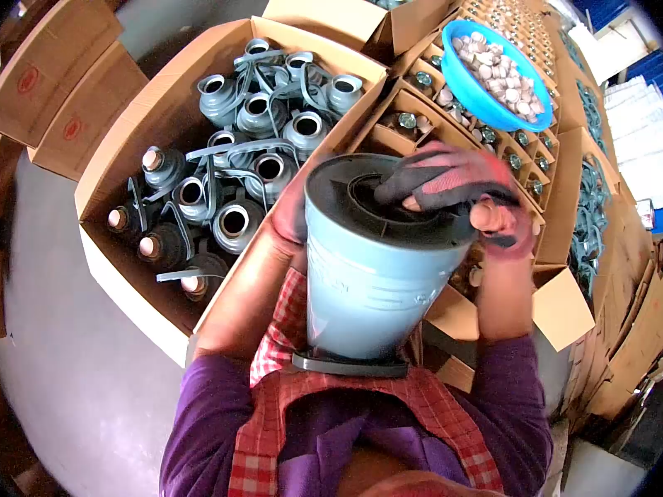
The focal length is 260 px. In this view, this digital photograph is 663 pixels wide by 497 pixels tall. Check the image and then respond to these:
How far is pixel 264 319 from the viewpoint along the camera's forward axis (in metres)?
0.31

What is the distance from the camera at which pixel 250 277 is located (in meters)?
0.29

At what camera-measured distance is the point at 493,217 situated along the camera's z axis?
0.15m

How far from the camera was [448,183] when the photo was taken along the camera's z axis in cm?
15.9

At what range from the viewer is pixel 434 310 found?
0.64m

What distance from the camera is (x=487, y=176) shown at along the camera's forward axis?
0.506ft

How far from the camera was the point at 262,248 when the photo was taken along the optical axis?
296 mm

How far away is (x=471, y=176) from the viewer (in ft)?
0.51
